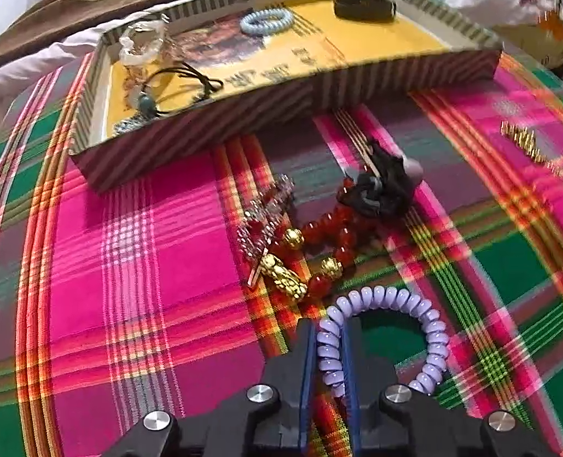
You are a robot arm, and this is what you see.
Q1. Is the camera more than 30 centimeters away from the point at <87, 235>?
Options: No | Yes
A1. No

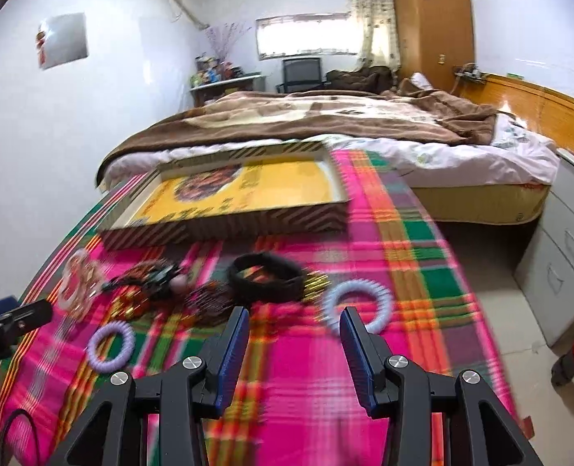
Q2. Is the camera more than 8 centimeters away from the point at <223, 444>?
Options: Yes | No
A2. Yes

